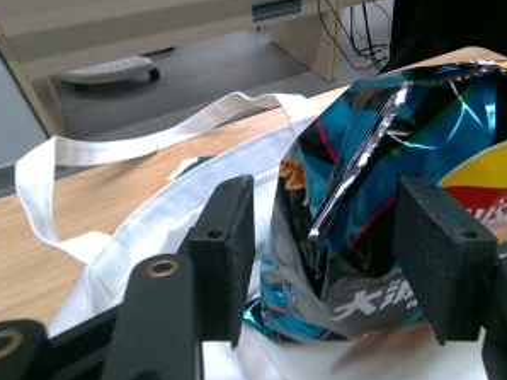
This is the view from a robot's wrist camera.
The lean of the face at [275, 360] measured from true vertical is 83 degrees.
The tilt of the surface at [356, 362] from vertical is 68 degrees.
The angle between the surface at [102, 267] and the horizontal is 66 degrees.
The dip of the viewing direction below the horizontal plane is 42 degrees.
